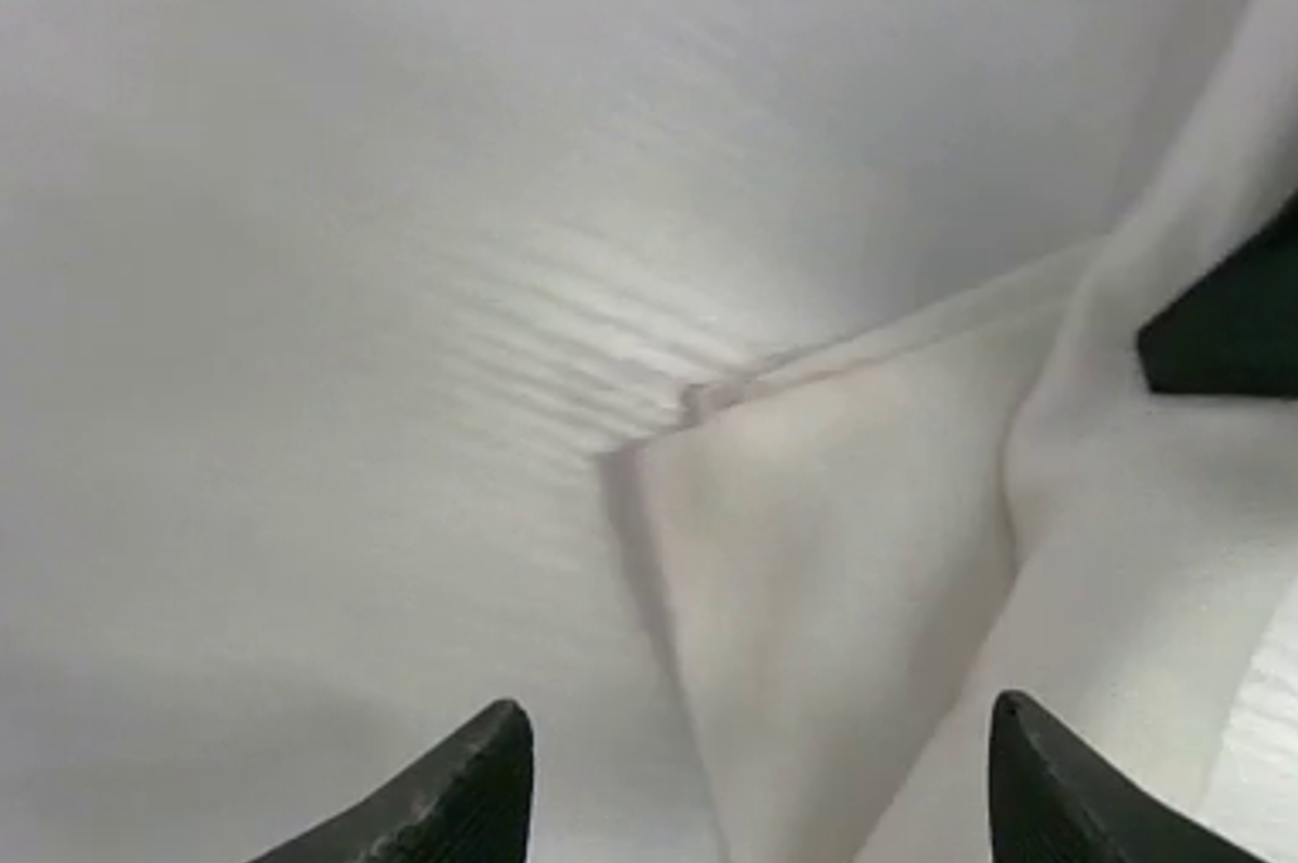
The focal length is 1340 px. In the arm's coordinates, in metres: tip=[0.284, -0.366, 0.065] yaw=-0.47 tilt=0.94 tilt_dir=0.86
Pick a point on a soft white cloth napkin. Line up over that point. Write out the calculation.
Soft white cloth napkin: pixel (953, 511)
Going straight down, the gripper lands at: (645, 685)
Gap right in the image ≈ 0.050 m
Gap up in the image ≈ 0.027 m
Image right, in the arm's axes = (cos(yaw), sin(yaw)) = (cos(-0.47), sin(-0.47)) = (0.892, -0.453)
Image up, in the arm's axes = (-sin(yaw), cos(yaw)) = (0.453, 0.892)
Move = gap right × image right + gap up × image up = 0.050 × (0.892, -0.453) + 0.027 × (0.453, 0.892) = (0.057, 0.001) m
Target = tip + move = (0.284, -0.366) + (0.057, 0.001) = (0.341, -0.365) m
Length of the move = √(0.057² + 0.001²) = 0.057 m
Already lined up (within 0.02 m)? 0.057 ≥ 0.02, so no
